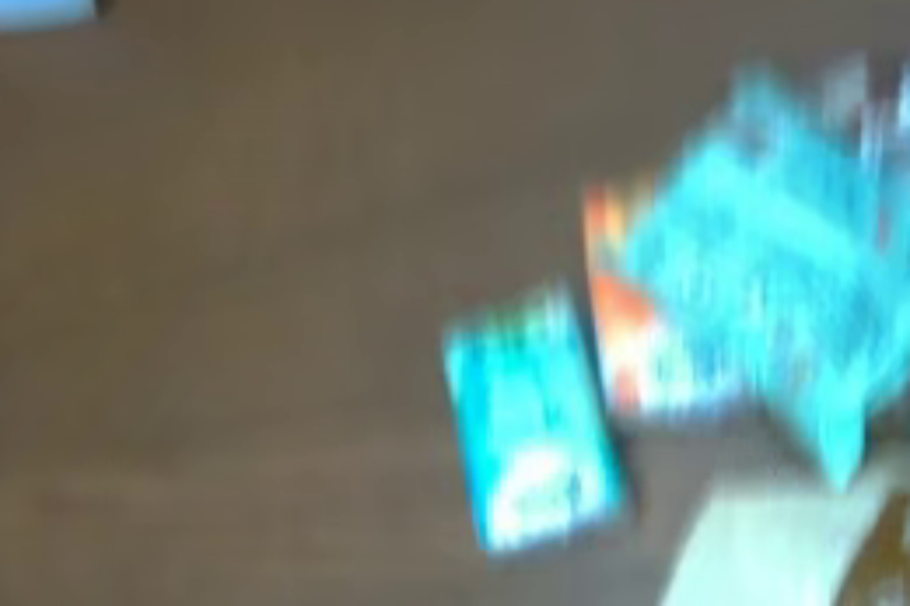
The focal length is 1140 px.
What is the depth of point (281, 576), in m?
0.432
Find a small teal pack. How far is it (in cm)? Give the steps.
Pixel: (519, 369)
Edges: (499, 313), (558, 536)
Size in the image = √((558 − 499)² + (536 − 313)²) = 231 px
Actual size ≈ 7.9 cm
Distance = focal length × actual size ÷ size in the image = 1140 × 7.9 ÷ 231 = 39.0 cm
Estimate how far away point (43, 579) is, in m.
0.474
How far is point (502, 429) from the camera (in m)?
0.382
